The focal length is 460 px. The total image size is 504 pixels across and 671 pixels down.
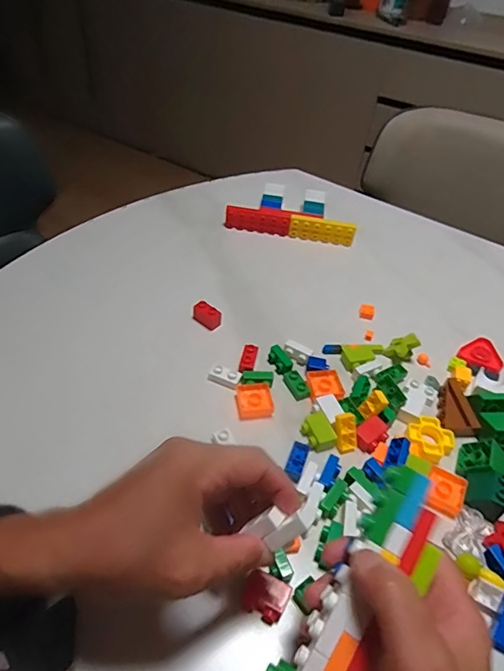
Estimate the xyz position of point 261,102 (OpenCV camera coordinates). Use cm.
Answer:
(3.2, -81.5, 159.6)

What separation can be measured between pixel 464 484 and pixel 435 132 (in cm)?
89.1

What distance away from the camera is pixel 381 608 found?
22.0 centimetres

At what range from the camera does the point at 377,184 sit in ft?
3.78

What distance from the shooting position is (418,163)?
108.3 cm

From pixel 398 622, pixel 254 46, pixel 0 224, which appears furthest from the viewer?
pixel 254 46

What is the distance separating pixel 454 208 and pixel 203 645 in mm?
1087

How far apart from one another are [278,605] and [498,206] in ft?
3.39

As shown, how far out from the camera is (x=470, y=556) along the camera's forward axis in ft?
1.16

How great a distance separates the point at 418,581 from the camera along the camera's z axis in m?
0.25

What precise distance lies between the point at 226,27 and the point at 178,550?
4.937ft

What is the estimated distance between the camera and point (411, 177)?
1113 millimetres

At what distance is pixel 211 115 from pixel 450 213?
0.96 m

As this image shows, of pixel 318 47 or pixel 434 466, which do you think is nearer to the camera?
pixel 434 466

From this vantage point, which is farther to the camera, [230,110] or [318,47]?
[230,110]

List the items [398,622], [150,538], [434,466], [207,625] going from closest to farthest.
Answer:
[398,622], [150,538], [207,625], [434,466]

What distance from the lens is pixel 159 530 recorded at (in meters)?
0.24

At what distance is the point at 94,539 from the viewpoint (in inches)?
9.28

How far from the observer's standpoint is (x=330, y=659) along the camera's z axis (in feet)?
0.80

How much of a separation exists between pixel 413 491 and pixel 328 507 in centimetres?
12.1

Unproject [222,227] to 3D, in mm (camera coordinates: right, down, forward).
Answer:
(-44, -163, 687)

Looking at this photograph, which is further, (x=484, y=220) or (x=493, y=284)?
(x=484, y=220)

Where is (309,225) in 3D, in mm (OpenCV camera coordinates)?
(83, -160, 666)
